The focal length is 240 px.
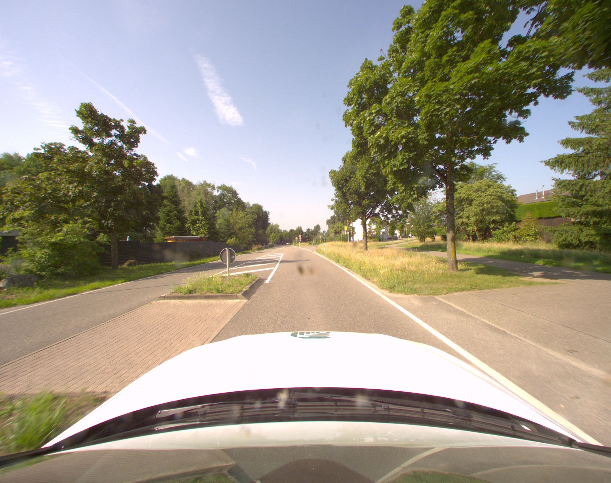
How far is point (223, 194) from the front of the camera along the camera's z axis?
63773mm

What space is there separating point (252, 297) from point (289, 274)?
12.6ft

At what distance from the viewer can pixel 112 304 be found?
589cm

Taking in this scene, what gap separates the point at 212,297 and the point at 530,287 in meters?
7.88

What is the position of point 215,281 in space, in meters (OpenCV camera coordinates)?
(-2.72, 1.20, 7.38)

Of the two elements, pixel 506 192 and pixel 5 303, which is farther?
pixel 506 192

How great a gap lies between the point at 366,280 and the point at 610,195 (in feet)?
51.5

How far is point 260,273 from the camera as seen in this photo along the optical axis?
10.2m

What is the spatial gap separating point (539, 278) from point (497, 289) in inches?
77.2

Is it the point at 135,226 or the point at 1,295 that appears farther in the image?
the point at 135,226

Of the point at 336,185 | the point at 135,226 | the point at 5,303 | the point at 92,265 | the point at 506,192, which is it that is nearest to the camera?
the point at 5,303

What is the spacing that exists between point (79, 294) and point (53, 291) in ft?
4.25

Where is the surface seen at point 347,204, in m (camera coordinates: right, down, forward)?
(3.72, -3.19, 21.34)

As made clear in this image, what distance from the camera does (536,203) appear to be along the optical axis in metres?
22.3

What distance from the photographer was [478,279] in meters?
6.88

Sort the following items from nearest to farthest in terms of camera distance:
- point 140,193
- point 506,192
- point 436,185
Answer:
point 436,185 → point 140,193 → point 506,192

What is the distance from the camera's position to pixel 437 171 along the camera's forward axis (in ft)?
27.6

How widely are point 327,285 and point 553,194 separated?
17.5 metres

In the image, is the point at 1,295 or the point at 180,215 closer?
the point at 1,295

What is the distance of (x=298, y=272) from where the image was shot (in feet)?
34.6

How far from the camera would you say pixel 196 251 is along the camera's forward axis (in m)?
23.0

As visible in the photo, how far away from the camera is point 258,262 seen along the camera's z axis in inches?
586

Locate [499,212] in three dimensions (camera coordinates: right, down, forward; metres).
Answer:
(19.14, -2.88, 23.80)
